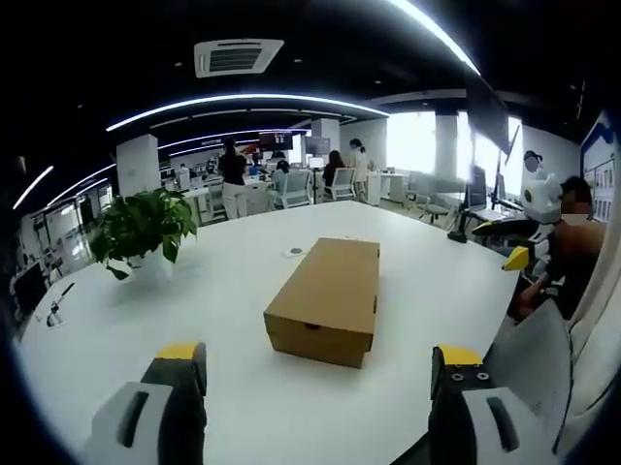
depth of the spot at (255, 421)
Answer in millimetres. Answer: 199 millimetres
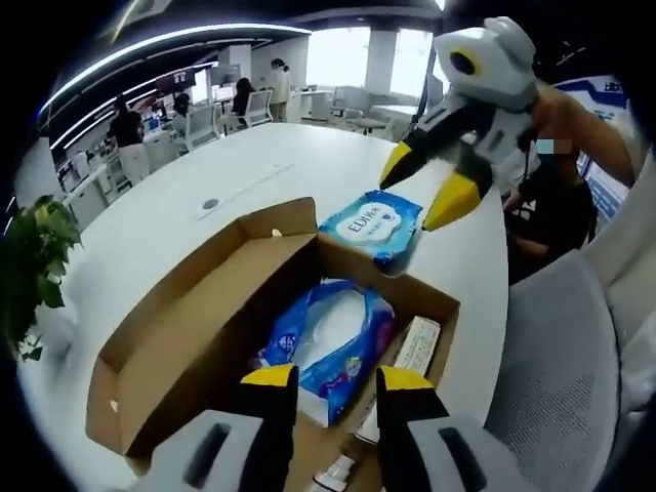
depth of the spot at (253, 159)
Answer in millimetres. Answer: 564 millimetres
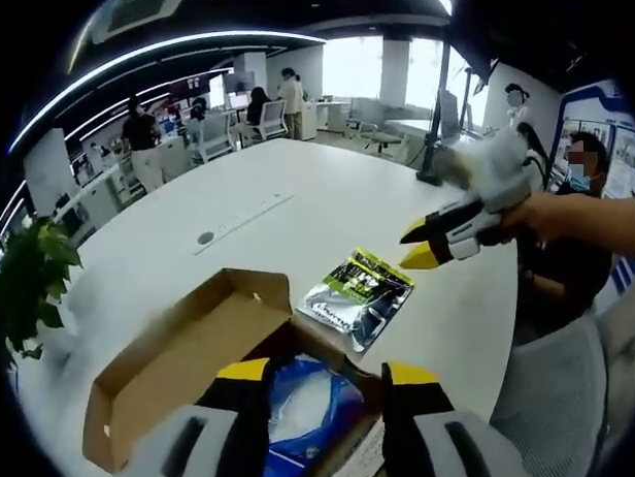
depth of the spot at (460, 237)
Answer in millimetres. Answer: 190 millimetres
